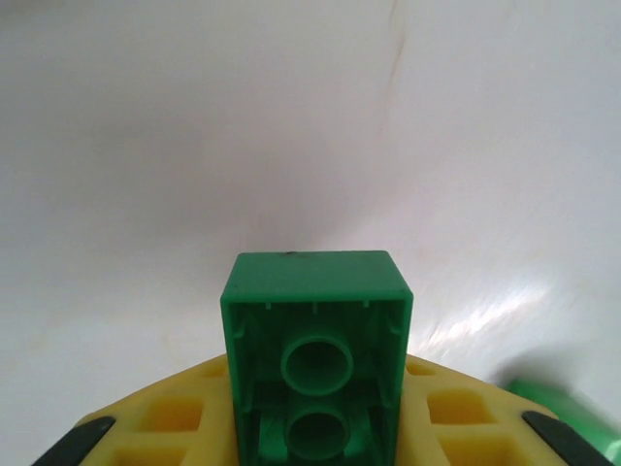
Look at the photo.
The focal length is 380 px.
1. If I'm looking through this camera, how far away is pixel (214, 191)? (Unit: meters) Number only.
0.143
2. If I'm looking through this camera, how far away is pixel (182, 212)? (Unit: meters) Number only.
0.144
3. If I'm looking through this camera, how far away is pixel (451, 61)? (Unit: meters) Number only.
0.141
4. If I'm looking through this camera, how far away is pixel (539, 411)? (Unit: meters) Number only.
0.063
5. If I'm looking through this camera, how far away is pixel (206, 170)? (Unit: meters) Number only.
0.142
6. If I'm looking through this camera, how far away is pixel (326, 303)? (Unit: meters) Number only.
0.071
